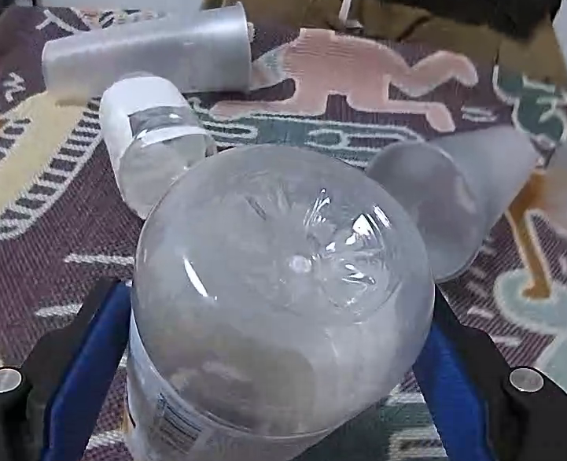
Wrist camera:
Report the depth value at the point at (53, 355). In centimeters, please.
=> Around 8.3 cm
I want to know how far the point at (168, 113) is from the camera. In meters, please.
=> Around 0.290 m
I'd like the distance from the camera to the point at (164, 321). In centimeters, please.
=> Around 8.7 cm
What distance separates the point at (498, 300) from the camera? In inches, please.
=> Around 11.6 in
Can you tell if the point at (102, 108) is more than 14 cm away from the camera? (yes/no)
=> Yes
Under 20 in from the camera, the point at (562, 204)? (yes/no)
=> Yes
